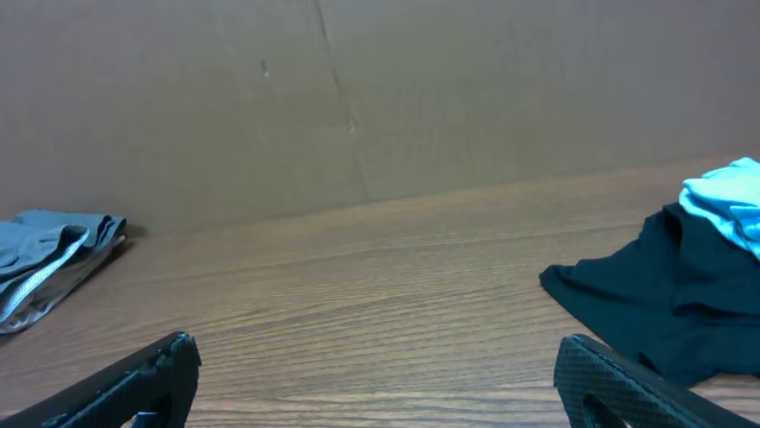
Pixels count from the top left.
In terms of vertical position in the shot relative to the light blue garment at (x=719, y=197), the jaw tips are further down.
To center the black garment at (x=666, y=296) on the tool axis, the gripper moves 247 mm right and 130 mm down.
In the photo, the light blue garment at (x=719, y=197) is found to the right of the gripper.
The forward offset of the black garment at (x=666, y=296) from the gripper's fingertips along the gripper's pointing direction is 197 mm.
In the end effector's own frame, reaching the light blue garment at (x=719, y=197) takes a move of 324 mm right, 67 mm down and 267 mm forward.
